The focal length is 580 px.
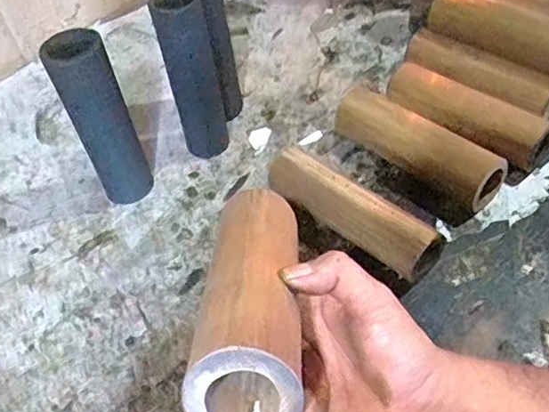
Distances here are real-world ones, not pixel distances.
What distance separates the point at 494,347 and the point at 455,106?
0.832 feet

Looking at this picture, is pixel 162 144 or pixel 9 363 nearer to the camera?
pixel 9 363

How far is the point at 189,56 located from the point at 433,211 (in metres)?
0.284

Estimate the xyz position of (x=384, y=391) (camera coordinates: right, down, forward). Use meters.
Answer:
(0.061, 0.102, 0.314)

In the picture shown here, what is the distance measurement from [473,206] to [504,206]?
3.8 cm

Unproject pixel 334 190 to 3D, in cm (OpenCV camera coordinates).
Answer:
(5.4, -1.4, 51.9)

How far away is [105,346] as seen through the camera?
1.646ft

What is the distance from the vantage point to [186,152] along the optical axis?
657 mm

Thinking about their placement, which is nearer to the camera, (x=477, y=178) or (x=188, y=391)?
(x=188, y=391)

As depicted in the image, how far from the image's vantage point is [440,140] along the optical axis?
54.8 cm

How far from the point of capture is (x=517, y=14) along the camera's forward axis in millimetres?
604

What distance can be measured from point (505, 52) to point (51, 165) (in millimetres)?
521

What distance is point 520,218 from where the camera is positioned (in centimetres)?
54.5

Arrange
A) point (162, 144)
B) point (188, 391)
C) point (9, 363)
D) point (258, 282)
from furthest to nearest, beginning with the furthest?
point (162, 144) > point (9, 363) > point (258, 282) > point (188, 391)

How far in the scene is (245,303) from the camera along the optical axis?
0.277m

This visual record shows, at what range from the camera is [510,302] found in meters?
0.485

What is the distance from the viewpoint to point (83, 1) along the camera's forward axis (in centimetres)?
82.7

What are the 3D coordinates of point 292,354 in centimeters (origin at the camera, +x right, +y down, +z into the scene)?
(0.9, 7.1, 27.4)

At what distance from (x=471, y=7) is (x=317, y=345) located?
17.85 inches

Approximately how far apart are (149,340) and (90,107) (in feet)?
0.715

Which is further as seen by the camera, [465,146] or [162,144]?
[162,144]

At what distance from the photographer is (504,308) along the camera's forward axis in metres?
0.481

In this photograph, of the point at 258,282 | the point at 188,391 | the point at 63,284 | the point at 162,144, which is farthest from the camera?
the point at 162,144
